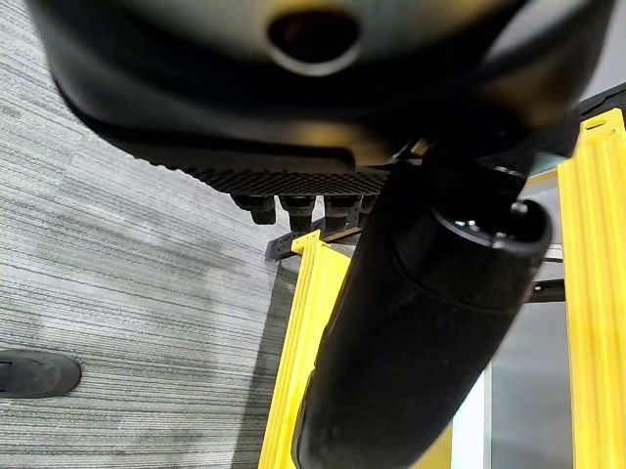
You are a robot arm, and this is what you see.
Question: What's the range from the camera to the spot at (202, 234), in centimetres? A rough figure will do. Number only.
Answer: 61

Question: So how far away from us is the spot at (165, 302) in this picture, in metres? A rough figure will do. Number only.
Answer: 0.55

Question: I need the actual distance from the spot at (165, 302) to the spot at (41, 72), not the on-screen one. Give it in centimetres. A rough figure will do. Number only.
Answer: 45

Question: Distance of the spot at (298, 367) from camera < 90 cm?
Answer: yes

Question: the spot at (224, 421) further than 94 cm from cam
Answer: no

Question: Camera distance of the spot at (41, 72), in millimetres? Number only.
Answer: 502

